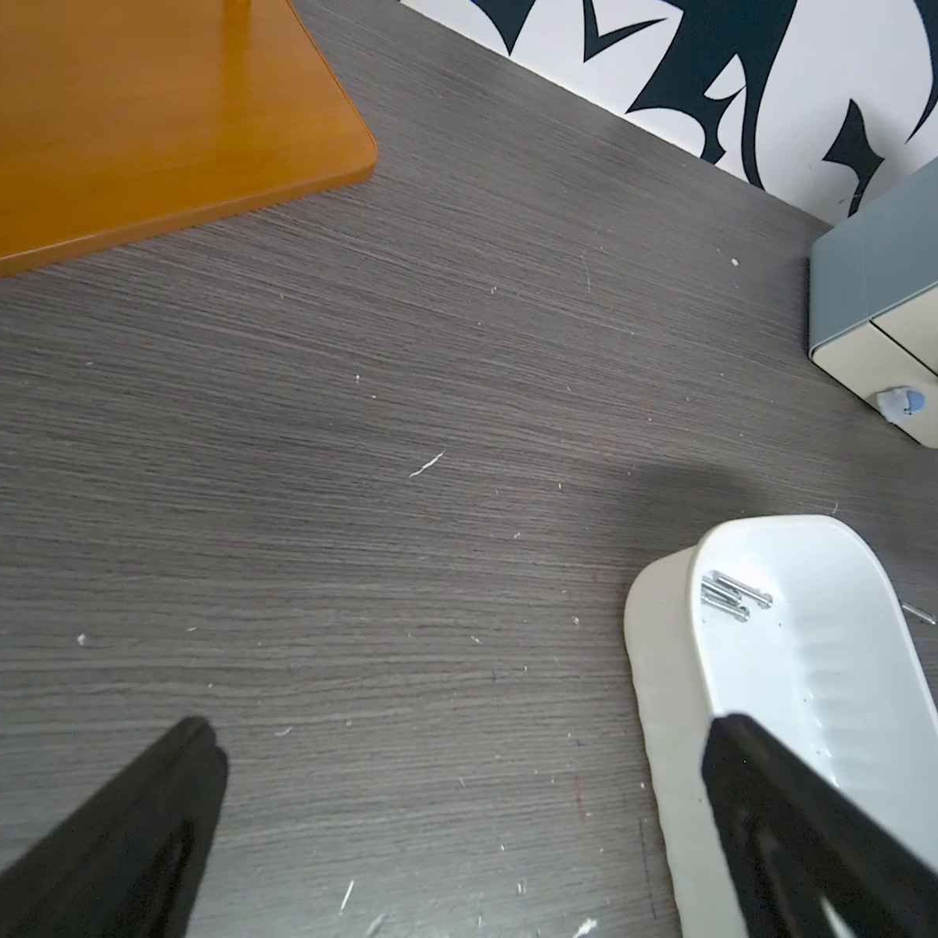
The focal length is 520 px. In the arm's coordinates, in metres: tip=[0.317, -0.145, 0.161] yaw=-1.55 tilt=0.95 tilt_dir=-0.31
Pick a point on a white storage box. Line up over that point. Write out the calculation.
White storage box: at (818, 666)
Where the gripper would land: (305, 719)
Gap right in the image ~ 0.321 m
Gap up in the image ~ 0.024 m
Image right, in the arm's axes = (cos(yaw), sin(yaw)) = (cos(-1.55), sin(-1.55)) = (0.021, -1.000)
Image up, in the arm's axes = (-sin(yaw), cos(yaw)) = (1.000, 0.021)
Move = gap right * image right + gap up * image up = 0.321 * (0.021, -1.000) + 0.024 * (1.000, 0.021) = (0.031, -0.320) m
New position = tip + move = (0.317, -0.145) + (0.031, -0.320) = (0.348, -0.465) m
Length of the move = sqrt(0.031**2 + (-0.320)**2) = 0.321 m
Already lined up (within 0.02 m)? 0.321 >= 0.02, so no
